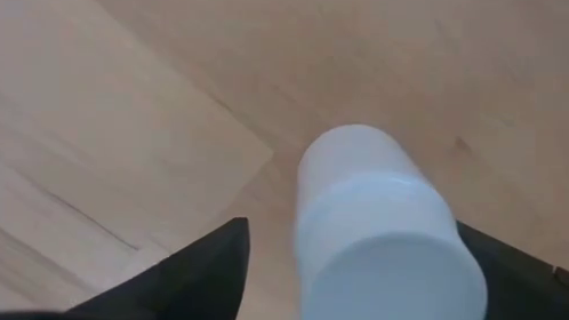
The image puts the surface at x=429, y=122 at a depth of 125mm.
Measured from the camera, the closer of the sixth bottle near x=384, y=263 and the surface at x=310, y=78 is the sixth bottle near x=384, y=263.
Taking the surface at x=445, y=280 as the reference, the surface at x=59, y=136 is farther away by 74mm.
